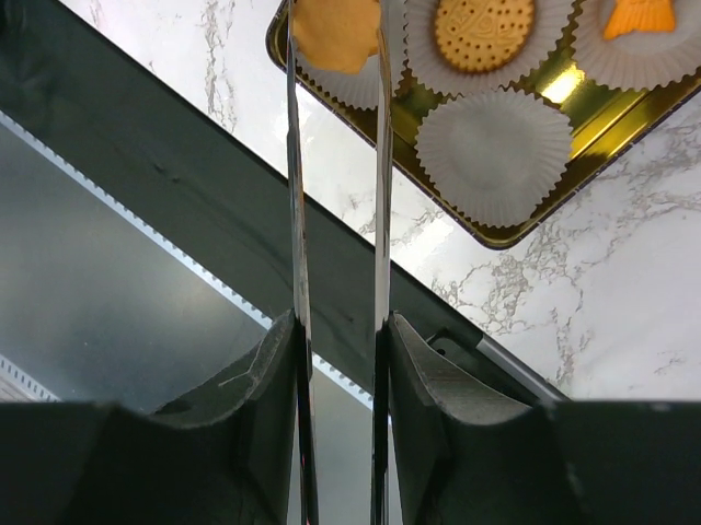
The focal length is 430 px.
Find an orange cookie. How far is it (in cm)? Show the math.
Location: (480, 33)
Endpoints: (435, 36), (527, 36)
Size in the image = 527 - 435 = 92 px
True size: about 4.4 cm
Depth = focal length * true size / size in the image = 430 * 4.4 / 92 = 20.6 cm
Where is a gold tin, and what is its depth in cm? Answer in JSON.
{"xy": [609, 119], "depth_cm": 20.4}
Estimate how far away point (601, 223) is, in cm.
25.7
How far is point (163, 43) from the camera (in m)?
0.296
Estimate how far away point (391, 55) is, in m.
0.218
